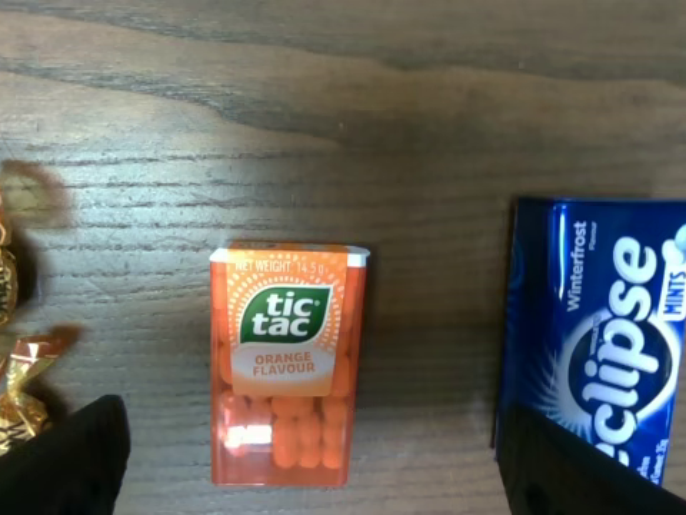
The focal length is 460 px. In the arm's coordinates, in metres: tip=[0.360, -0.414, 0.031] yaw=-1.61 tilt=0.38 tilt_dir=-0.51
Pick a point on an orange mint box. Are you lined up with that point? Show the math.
Orange mint box: pixel (287, 364)
Going straight down, the gripper lands at: (295, 393)
Error right in the image ≈ -0.002 m
Error up in the image ≈ 0.008 m
Image right, in the arm's axes = (cos(yaw), sin(yaw)) = (cos(-1.61), sin(-1.61)) = (-0.039, -0.999)
Image up, in the arm's axes = (-sin(yaw), cos(yaw)) = (0.999, -0.039)
Move = error right * image right + error up * image up = -0.002 * (-0.039, -0.999) + 0.008 * (0.999, -0.039) = (0.008, 0.002) m
Goal = tip + move = (0.360, -0.414) + (0.008, 0.002) = (0.368, -0.412) m
Length of the move = sqrt(0.008^2 + 0.002^2) = 0.008 m
Lined up (within 0.02 m)? 0.008 < 0.02, so yes
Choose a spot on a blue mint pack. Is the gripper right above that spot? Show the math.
Blue mint pack: pixel (606, 344)
Going straight down, the gripper lands at: (295, 393)
Error right in the image ≈ 0.071 m
Error up in the image ≈ 0.015 m
Image right, in the arm's axes = (cos(yaw), sin(yaw)) = (cos(-1.61), sin(-1.61)) = (-0.039, -0.999)
Image up, in the arm's axes = (-sin(yaw), cos(yaw)) = (0.999, -0.039)
Move = error right * image right + error up * image up = 0.071 * (-0.039, -0.999) + 0.015 * (0.999, -0.039) = (0.012, -0.072) m
Goal = tip + move = (0.360, -0.414) + (0.012, -0.072) = (0.372, -0.486) m
Length of the move = sqrt(0.012^2 + (-0.072)^2) = 0.073 m
Lined up (within 0.02 m)? 0.073 >= 0.02, so no
